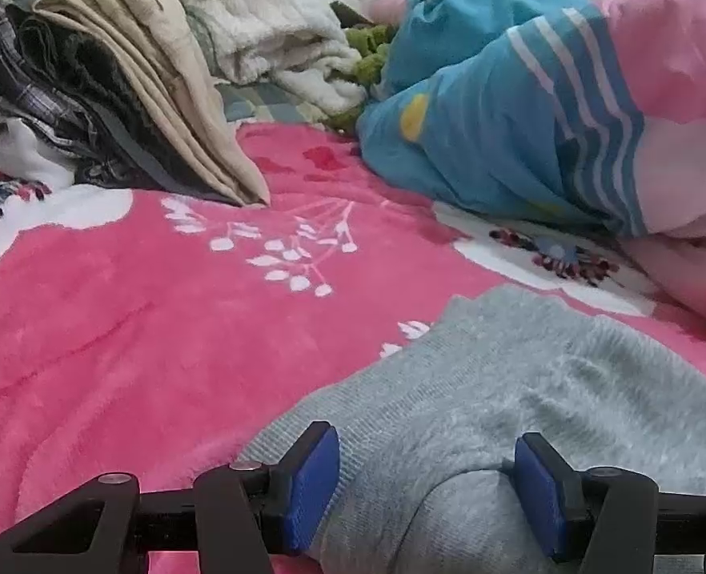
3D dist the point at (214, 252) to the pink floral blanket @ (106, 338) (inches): 5
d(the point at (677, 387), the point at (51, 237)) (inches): 12
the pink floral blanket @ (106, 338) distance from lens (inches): 9
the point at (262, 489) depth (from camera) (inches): 4
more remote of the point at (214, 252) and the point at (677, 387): point at (214, 252)
